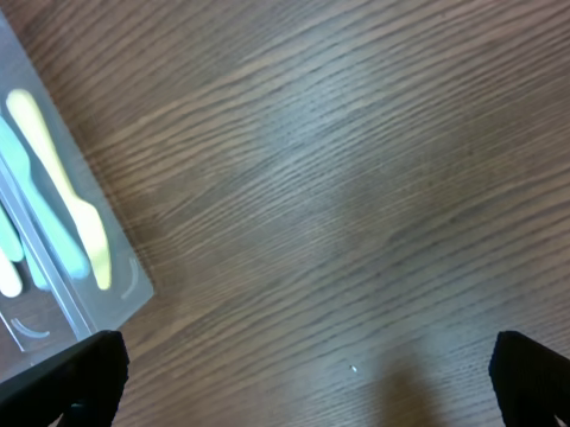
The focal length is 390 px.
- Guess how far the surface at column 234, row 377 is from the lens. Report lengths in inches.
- It's roughly 13.3 inches from the lens.
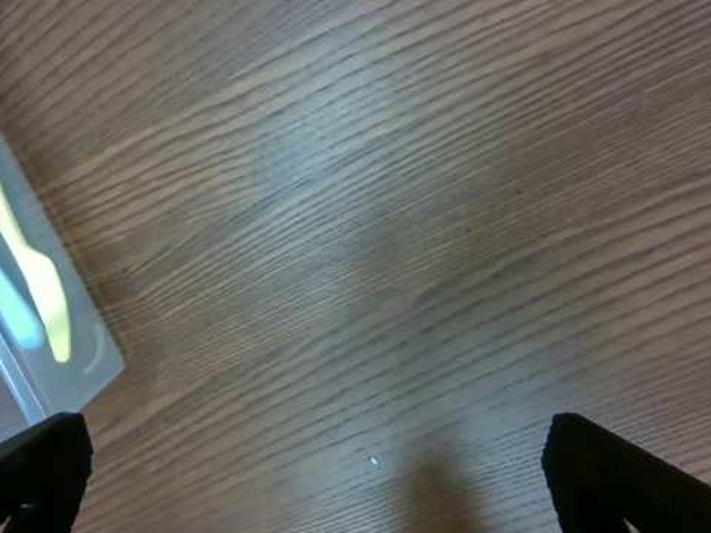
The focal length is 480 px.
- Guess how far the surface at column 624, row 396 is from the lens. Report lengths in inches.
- It's roughly 11.7 inches from the lens.
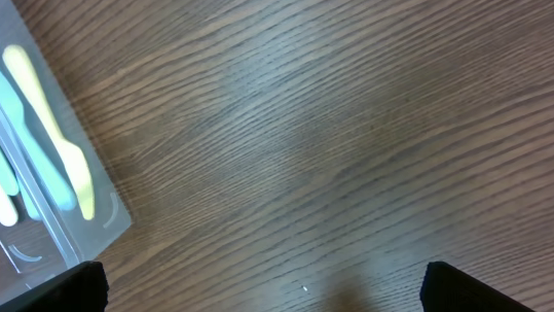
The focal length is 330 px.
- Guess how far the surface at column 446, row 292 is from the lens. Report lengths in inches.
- It's roughly 3.3 inches from the lens.
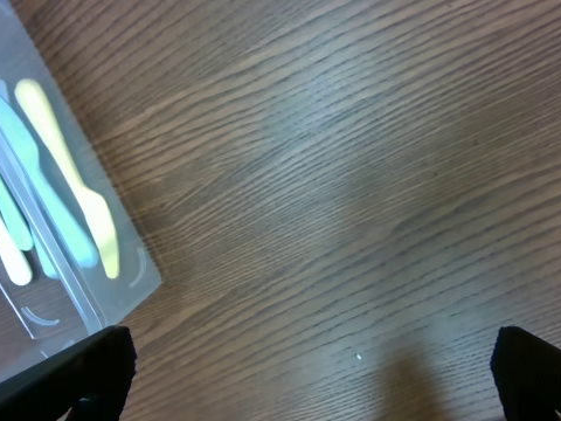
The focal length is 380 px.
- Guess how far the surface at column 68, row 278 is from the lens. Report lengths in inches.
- It's roughly 13.9 inches from the lens.
